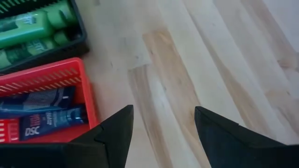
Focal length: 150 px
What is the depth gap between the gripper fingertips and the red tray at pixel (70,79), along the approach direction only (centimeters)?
10.3cm
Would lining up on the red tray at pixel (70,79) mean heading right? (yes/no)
no
